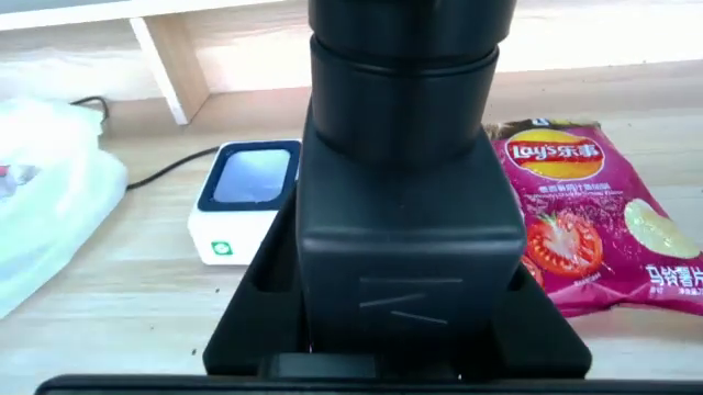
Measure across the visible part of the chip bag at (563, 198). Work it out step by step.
True size ~ 18.3 cm
Edge pixels: (503, 124), (651, 305)
Size in the image = sqrt((651 - 503)**2 + (305 - 124)**2) = 234 px
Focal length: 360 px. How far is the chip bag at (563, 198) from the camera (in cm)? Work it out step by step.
Depth = focal length * true size / size in the image = 360 * 18.3 / 234 = 28.2 cm
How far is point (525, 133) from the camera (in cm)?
32.4
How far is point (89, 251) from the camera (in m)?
0.337
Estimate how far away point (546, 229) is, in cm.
25.6
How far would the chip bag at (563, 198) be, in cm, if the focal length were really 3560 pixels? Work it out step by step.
Depth = focal length * true size / size in the image = 3560 * 18.3 / 234 = 278.4 cm
